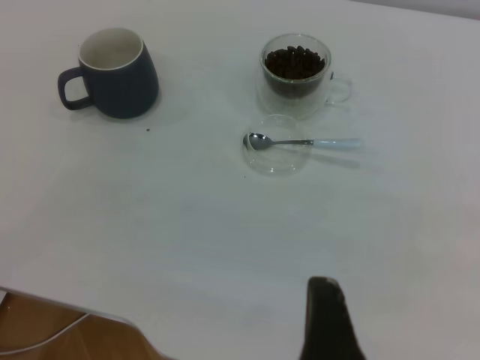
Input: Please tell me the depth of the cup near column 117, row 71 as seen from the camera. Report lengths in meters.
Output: Depth: 0.54 meters.
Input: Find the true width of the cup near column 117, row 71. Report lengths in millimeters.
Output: Something like 115 millimeters.
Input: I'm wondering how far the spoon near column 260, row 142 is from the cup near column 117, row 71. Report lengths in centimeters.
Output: Straight line: 19 centimeters.
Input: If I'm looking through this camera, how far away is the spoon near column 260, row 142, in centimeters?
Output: That's 57 centimeters.
